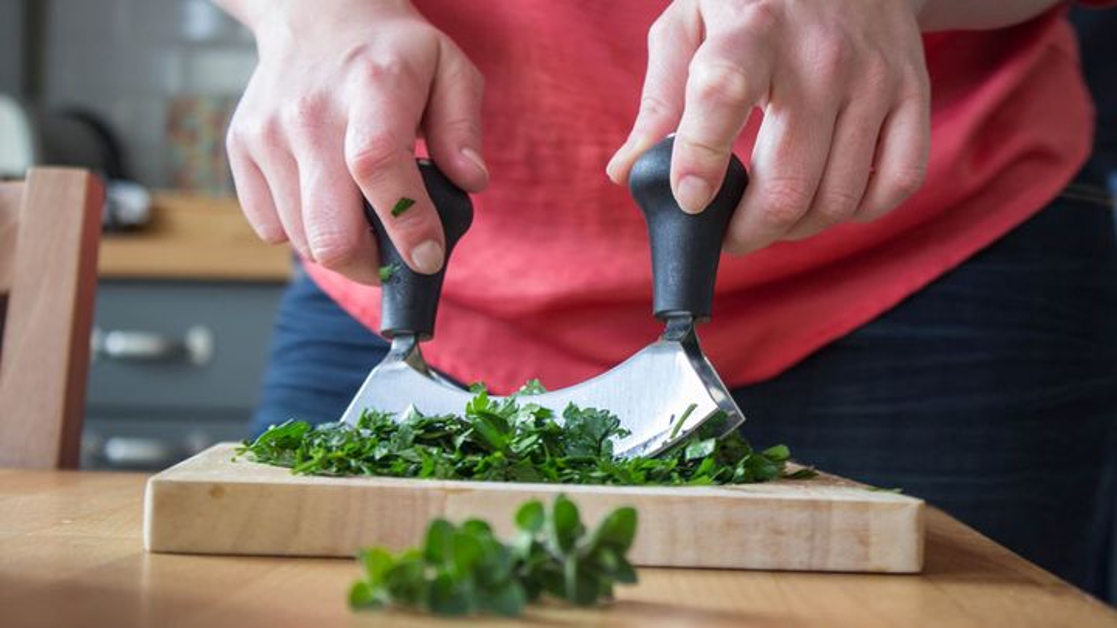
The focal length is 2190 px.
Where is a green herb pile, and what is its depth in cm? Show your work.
Position in the image: (508, 447)
Edges: (247, 442), (810, 470)
Span in pixels = √((810 - 247)² + (470 - 442)²) = 564 px
Actual span ≈ 25.0 cm
Depth = focal length × actual span / span in pixels = 2190 × 25.0 / 564 = 97.1 cm
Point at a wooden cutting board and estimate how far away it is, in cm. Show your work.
Position in the image: (405, 512)
Edges: (145, 506), (920, 531)
Span in pixels = √((920 - 145)² + (531 - 506)²) = 775 px
Actual span ≈ 32.0 cm
Depth = focal length × actual span / span in pixels = 2190 × 32.0 / 775 = 90.4 cm
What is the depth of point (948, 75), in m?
1.339
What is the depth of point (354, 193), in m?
1.089
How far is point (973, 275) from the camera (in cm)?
131.0
